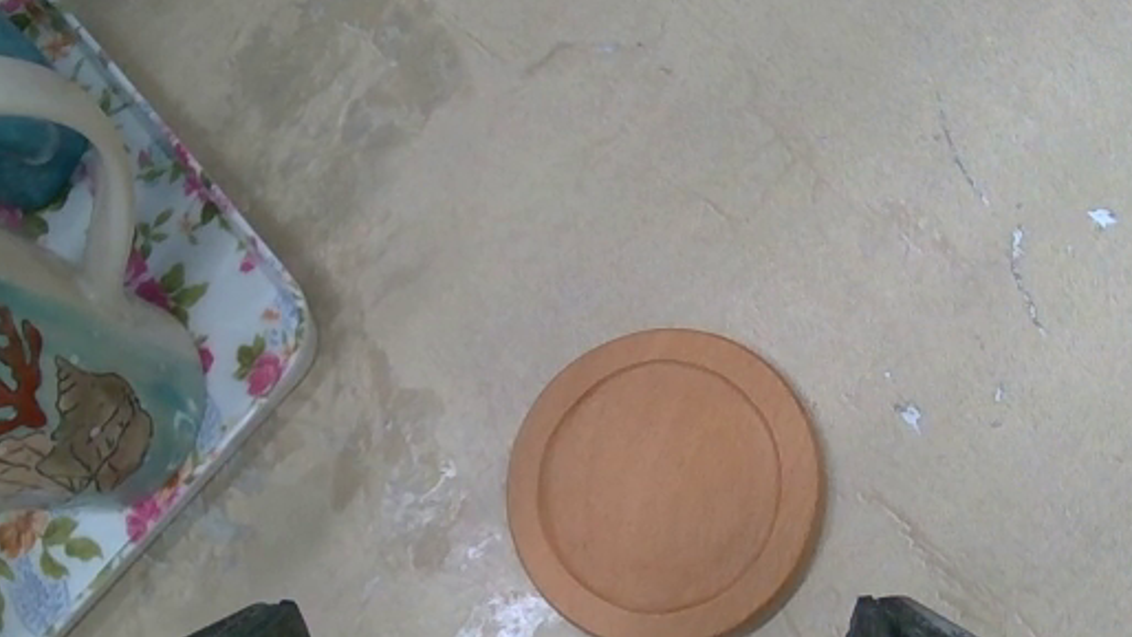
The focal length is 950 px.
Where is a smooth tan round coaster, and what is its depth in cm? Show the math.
Location: (666, 479)
Opposite edges: (509, 490), (822, 490)
Apparent size = 822 - 509 = 313 px
True size ≈ 8.9 cm
Distance = focal length * true size / apparent size = 950 * 8.9 / 313 = 27.0 cm
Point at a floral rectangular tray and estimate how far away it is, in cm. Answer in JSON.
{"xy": [3, 574], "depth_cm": 33.0}
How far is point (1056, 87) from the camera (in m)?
0.25
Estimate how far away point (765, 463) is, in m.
0.26
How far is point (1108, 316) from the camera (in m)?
0.24
